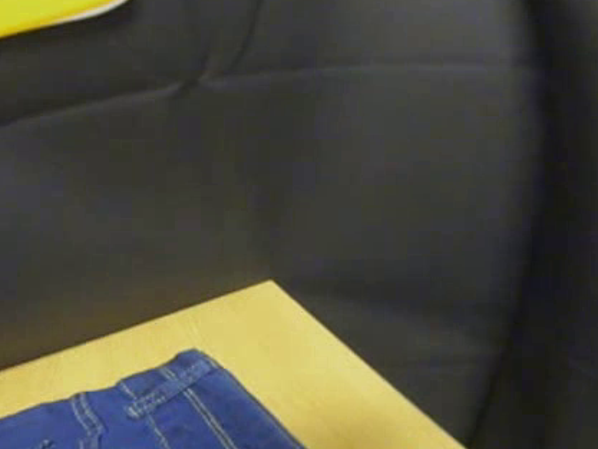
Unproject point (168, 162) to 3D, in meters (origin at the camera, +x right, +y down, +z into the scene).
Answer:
(-0.099, -0.057, 0.343)

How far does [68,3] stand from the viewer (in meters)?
0.259

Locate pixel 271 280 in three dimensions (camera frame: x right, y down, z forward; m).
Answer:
(-0.025, 0.059, 0.422)

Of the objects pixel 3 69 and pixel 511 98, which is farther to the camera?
pixel 511 98

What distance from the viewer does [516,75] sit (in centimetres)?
39.7

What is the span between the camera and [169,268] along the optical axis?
1.231ft

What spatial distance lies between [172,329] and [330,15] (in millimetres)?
328

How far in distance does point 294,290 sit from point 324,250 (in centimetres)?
5.3

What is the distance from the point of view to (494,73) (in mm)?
397

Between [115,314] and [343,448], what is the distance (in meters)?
0.241

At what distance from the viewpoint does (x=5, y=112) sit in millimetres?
271

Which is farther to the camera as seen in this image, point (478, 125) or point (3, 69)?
point (478, 125)

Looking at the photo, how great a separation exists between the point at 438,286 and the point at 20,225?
38.6 centimetres

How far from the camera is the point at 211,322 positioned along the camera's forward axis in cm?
37.2

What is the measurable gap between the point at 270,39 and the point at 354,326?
31.1 centimetres

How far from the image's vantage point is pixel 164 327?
1.218 feet

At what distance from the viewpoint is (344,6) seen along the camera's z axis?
0.345 meters

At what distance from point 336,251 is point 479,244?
14.8 cm

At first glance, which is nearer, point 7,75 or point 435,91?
point 7,75

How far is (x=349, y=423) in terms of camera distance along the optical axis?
244 millimetres

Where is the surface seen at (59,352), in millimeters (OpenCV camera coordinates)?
(-213, 121, 350)
